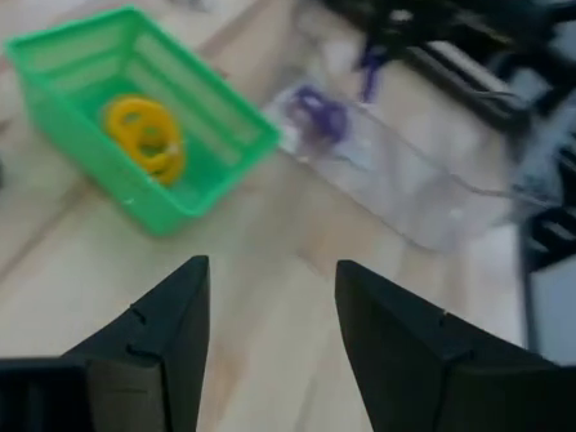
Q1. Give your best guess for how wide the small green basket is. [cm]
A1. 16

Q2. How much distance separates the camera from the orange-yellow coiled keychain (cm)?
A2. 31

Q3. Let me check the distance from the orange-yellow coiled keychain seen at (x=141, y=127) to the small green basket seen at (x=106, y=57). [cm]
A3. 7

